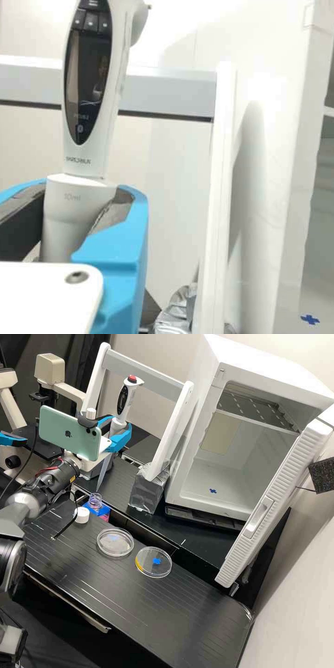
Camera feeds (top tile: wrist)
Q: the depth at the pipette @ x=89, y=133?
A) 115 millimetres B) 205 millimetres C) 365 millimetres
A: A
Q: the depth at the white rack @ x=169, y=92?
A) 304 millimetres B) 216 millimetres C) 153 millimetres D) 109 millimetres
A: A
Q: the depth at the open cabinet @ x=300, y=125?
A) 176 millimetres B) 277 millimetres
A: B
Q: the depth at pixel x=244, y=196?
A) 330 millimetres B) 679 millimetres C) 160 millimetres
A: A
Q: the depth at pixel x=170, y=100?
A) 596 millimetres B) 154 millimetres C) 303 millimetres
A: C
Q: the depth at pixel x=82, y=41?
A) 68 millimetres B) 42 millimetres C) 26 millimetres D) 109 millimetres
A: D
